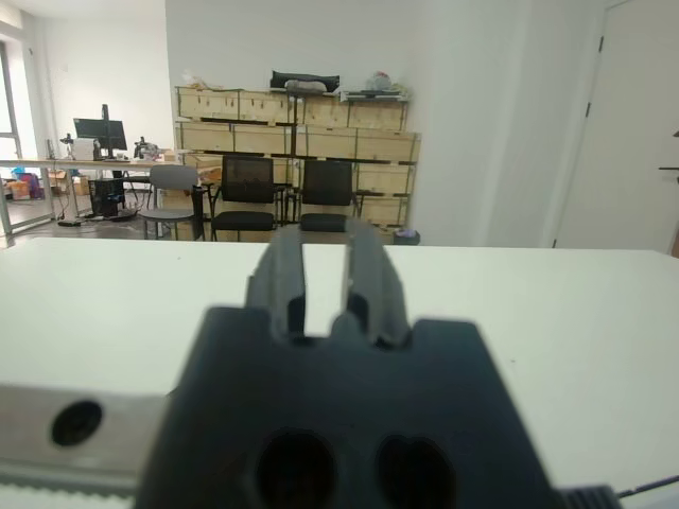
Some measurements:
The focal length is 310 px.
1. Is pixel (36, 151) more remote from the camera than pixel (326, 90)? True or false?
True
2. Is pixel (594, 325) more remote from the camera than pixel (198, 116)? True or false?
False
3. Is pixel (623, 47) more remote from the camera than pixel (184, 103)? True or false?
False
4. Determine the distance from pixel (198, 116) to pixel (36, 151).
272 cm
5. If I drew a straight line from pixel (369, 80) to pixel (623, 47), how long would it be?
187 cm
